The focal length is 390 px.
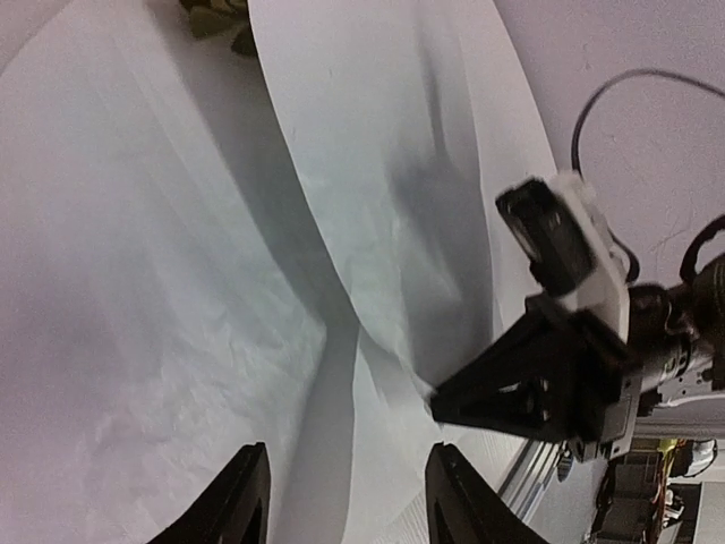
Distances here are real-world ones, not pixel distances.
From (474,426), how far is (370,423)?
7.3cm

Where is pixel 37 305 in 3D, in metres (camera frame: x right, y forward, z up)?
(-0.133, 0.125, -0.017)

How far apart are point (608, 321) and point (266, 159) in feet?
0.68

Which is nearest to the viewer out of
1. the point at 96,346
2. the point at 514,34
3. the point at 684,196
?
the point at 96,346

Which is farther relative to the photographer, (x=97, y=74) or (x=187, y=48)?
(x=187, y=48)

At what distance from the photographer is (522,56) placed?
56.0 centimetres

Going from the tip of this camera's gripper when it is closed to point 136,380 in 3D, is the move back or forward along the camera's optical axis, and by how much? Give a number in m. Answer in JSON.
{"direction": "forward", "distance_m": 0.057}

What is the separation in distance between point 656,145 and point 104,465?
0.74m

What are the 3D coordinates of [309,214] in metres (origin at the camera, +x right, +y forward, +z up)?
(-0.026, 0.228, 0.030)

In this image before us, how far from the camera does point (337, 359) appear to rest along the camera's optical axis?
9.04 inches

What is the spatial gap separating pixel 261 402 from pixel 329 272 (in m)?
0.09

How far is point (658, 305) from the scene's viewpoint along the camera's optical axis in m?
0.18

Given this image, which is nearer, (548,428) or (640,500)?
(548,428)

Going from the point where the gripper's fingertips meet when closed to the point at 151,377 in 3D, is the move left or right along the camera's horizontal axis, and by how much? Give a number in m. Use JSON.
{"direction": "left", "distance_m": 0.093}

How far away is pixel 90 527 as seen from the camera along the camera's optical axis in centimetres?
12.1

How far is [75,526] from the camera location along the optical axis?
0.12 meters

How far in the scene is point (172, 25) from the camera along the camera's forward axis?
0.17m

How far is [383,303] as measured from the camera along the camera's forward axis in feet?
0.69

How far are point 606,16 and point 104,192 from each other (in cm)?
69.7

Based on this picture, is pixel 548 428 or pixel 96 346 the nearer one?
pixel 96 346

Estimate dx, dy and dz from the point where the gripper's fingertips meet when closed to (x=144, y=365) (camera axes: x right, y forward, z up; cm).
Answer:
(-9.5, 6.1, 0.6)

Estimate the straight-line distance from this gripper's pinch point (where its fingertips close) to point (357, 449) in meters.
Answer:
0.15

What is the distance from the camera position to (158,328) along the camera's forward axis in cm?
16.1

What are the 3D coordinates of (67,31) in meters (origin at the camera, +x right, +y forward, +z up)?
(-0.145, 0.133, 0.119)

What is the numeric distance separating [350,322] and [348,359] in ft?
0.08

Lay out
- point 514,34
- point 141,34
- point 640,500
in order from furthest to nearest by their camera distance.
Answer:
point 640,500, point 514,34, point 141,34

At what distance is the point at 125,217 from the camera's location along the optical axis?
155 millimetres
